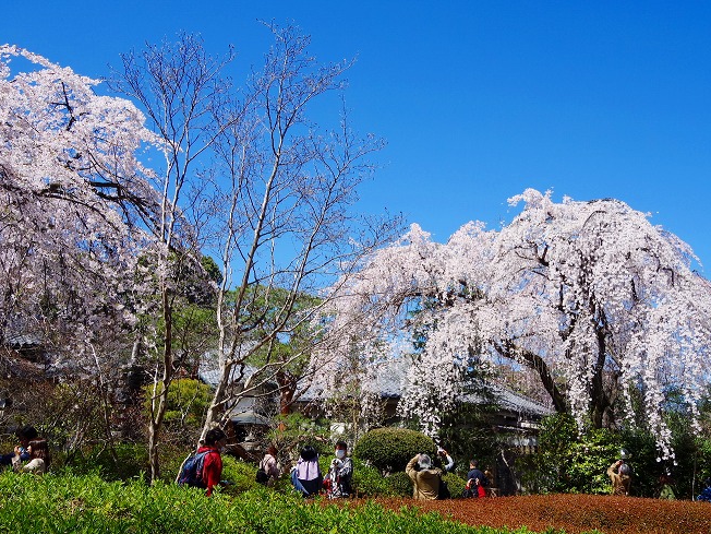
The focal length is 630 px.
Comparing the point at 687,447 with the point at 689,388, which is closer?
the point at 689,388

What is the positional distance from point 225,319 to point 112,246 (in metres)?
1.83

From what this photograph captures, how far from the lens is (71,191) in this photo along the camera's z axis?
26.5ft

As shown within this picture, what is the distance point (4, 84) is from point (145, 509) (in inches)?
220

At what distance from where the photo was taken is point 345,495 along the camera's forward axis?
333 inches

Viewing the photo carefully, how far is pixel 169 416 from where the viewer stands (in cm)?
1341

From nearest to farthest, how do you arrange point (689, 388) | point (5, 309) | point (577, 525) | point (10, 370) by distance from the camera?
1. point (577, 525)
2. point (5, 309)
3. point (689, 388)
4. point (10, 370)

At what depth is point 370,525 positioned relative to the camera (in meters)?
4.46

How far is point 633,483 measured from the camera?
44.2 ft

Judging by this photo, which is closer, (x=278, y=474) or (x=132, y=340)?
(x=278, y=474)

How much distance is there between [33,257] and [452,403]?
364 inches

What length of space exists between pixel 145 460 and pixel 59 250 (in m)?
4.09

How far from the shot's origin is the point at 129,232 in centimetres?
859

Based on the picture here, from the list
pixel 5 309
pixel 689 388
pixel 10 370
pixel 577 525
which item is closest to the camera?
pixel 577 525

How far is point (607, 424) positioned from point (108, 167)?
11.6 metres

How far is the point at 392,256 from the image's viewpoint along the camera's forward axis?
584 inches

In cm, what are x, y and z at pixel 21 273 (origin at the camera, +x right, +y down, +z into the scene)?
(-442, 9, 858)

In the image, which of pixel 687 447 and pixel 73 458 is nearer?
pixel 73 458

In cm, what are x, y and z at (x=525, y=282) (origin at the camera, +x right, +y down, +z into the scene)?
(395, 36, 1460)

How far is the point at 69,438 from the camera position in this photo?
11685 mm

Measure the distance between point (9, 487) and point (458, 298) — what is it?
414 inches

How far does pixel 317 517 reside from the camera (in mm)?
4679

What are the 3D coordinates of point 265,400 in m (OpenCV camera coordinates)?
(-2.30, 3.42, 16.35)
